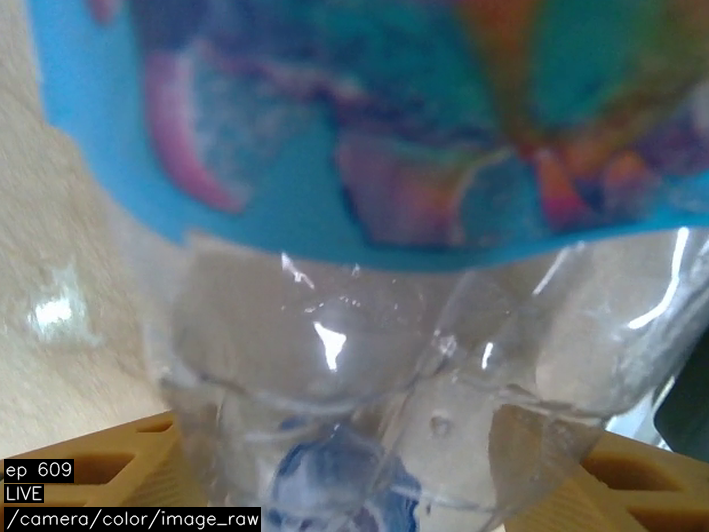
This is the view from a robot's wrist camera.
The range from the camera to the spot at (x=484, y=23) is 6.3 cm.
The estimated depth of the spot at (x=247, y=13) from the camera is 6.3 cm.
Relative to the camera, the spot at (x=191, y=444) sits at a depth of 7.8 cm.
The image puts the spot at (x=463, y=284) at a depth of 8.2 cm.
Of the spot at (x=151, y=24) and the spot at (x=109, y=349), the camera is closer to the spot at (x=151, y=24).
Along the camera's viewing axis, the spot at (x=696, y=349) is 10.0 cm out.
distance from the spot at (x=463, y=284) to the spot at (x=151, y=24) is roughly 6.5 cm
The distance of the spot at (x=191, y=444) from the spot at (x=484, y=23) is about 8.2 cm.
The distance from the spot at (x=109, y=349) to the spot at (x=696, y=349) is 12.9 cm.
